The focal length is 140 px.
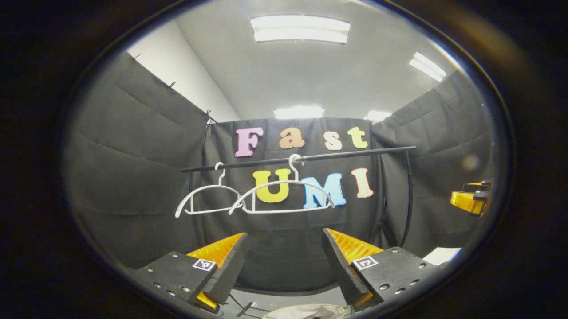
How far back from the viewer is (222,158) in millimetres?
1069

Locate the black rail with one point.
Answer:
(331, 156)

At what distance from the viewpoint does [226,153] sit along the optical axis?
1068 millimetres

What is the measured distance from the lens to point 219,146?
3.539 feet

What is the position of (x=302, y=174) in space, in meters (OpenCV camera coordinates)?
(0.137, 0.102, 0.990)

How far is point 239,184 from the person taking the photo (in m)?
0.99

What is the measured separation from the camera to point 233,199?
0.96 m

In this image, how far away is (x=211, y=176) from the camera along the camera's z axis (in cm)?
100.0

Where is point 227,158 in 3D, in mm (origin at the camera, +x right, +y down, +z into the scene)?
(-439, -25, 1062)

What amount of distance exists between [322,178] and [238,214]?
66.3 cm

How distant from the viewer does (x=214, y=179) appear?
3.269 ft

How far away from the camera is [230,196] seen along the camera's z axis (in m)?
0.97

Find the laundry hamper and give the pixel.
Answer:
[306,311]
